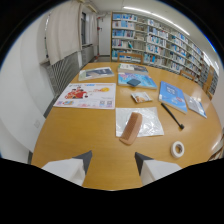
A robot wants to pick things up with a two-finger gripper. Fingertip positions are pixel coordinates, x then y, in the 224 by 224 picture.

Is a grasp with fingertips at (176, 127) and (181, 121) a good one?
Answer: No

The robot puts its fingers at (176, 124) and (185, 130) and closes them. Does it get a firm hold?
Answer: Yes

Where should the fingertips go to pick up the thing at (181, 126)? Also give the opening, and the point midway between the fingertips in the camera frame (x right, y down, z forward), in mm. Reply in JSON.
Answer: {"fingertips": [[179, 130], [183, 124]], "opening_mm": 60, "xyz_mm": [311, 66, 294]}

